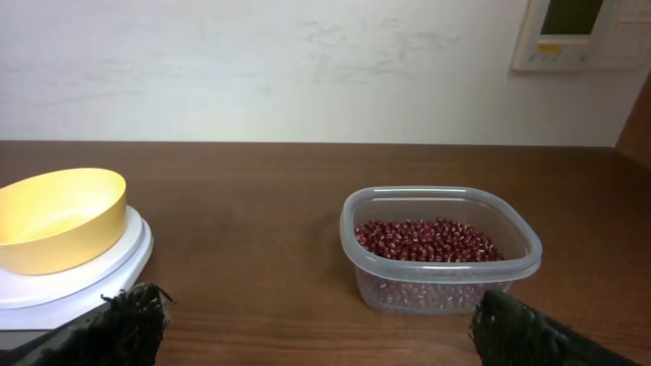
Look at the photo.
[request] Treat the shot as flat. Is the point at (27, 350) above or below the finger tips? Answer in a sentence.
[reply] In the shot, the point at (27, 350) is below the finger tips.
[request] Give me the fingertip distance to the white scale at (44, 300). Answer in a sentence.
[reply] The separation between the fingertips and the white scale at (44, 300) measures 288 mm.
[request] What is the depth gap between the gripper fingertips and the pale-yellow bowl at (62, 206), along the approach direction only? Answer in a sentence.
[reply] The forward offset of the pale-yellow bowl at (62, 206) from the gripper's fingertips along the tool axis is 225 mm.
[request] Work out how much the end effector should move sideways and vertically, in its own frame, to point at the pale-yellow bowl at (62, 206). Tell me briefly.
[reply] You'd move 272 mm left and 93 mm down.
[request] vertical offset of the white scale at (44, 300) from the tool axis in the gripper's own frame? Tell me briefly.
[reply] The gripper should go 125 mm down.
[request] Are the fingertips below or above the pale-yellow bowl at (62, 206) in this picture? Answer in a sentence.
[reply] The fingertips appear below the pale-yellow bowl at (62, 206) in the picture.
